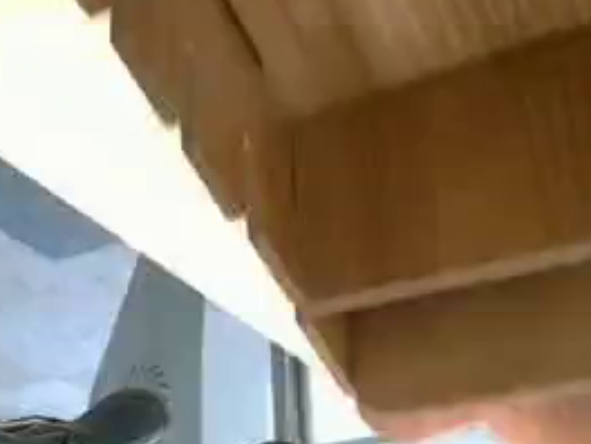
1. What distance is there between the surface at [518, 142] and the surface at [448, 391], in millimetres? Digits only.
56
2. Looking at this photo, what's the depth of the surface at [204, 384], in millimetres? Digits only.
1383
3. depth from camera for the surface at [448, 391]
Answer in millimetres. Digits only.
214
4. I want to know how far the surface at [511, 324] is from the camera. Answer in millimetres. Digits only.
214
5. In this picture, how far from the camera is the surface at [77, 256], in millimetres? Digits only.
2191
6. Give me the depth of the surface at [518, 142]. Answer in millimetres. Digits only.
205
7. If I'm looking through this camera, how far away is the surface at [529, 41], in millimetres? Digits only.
214
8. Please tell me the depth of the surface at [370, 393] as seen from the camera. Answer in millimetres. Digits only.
222
